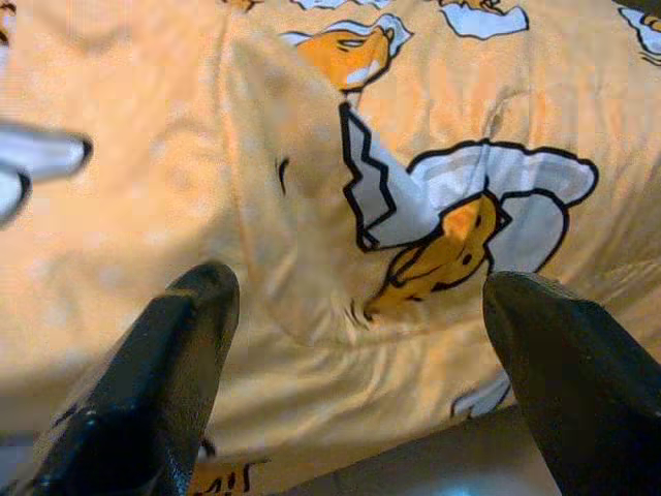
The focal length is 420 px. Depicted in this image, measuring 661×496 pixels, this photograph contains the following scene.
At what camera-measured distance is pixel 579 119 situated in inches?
15.87

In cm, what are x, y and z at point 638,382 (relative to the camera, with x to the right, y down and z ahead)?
(4.5, 2.0, 6.1)

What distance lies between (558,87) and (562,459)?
443 millimetres

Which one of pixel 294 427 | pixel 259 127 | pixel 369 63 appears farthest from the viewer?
pixel 369 63

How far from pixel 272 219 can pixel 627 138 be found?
14.33 inches

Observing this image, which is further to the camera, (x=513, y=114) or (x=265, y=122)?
(x=513, y=114)

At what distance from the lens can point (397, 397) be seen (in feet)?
1.23

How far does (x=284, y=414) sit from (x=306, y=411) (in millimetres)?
18

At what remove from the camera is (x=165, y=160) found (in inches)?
10.23

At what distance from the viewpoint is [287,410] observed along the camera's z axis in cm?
32.4

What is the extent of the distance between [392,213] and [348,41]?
21.0 cm

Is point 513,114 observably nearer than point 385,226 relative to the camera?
No

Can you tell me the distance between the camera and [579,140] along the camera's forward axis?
392mm

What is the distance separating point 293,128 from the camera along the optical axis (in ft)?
0.92

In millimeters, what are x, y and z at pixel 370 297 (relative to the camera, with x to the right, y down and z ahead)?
(34, 43, 352)

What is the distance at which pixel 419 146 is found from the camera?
344mm

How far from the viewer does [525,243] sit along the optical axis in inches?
15.13

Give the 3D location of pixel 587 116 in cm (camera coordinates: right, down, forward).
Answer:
(25.2, -12.7, 40.8)

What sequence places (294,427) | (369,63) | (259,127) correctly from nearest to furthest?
(259,127), (294,427), (369,63)

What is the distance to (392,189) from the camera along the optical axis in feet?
1.01

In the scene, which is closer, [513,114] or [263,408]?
[263,408]

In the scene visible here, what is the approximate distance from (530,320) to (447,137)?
296 mm

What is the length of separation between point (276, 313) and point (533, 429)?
0.742ft
